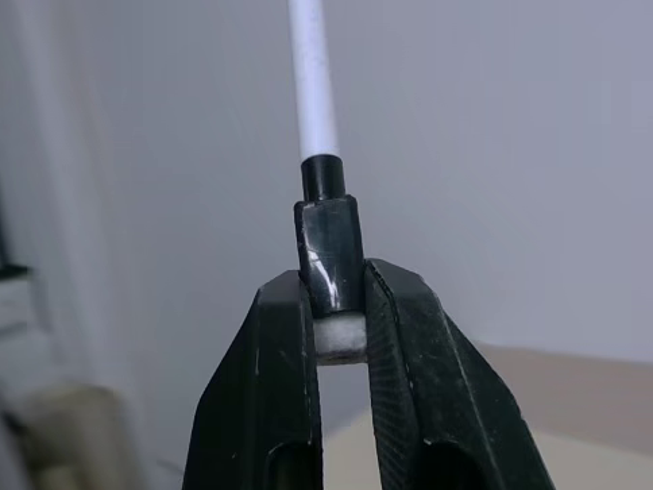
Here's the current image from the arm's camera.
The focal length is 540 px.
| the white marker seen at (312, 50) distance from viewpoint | 107 millimeters. |
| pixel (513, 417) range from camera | 65 millimeters. |
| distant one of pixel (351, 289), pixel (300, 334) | Pixel (351, 289). |
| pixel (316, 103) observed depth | 107 millimeters. |
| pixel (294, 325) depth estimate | 75 millimeters. |
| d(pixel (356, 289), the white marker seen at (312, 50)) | 49 millimeters. |
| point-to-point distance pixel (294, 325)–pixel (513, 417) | 30 millimeters. |
